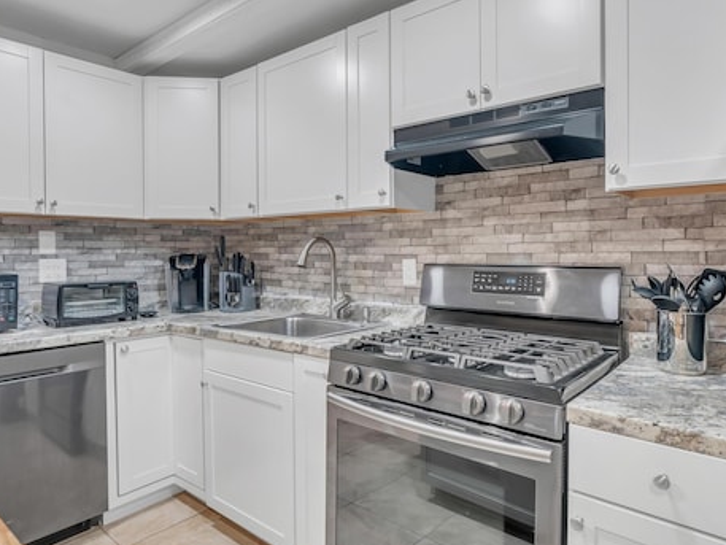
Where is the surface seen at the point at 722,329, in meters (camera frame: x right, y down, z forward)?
(1.14, 0.18, 1.55)

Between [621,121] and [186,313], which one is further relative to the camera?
[186,313]

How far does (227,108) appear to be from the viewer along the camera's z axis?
277 centimetres

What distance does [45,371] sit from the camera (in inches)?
86.0

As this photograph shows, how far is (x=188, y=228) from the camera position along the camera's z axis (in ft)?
10.8

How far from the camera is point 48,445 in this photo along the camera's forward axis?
220 centimetres

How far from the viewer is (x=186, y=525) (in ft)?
7.87

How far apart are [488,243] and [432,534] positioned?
1.13m

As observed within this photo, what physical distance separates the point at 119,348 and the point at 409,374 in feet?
5.09

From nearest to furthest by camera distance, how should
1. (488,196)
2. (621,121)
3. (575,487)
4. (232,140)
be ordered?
(575,487), (621,121), (488,196), (232,140)

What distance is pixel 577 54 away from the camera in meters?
1.52

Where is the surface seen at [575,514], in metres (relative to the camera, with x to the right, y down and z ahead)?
(0.51, 0.57, 1.19)

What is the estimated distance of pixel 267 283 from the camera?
3.09m

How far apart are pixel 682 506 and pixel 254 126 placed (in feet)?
7.80

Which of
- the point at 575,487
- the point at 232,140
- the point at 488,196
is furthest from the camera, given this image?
the point at 232,140

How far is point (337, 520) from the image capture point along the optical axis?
5.80 feet

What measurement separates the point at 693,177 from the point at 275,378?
1593 millimetres

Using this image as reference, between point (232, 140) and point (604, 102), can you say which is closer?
point (604, 102)

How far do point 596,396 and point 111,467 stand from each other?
218 centimetres

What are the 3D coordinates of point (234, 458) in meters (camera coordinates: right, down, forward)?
(-0.56, 0.81, 2.24)

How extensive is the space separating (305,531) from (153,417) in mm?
1033

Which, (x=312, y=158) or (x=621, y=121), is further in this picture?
(x=312, y=158)

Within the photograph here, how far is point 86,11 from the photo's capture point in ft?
7.77
